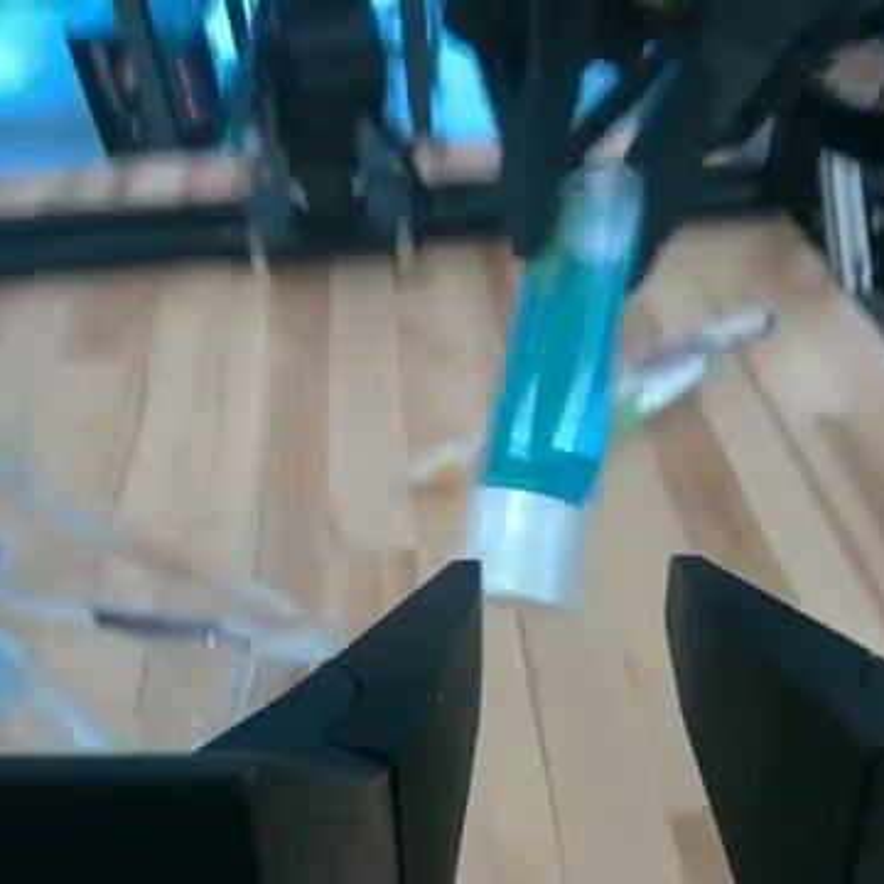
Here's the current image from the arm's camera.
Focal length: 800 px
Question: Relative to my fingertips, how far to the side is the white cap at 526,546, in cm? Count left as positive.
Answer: 0.7

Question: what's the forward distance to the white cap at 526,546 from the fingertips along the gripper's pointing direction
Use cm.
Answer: 4.2

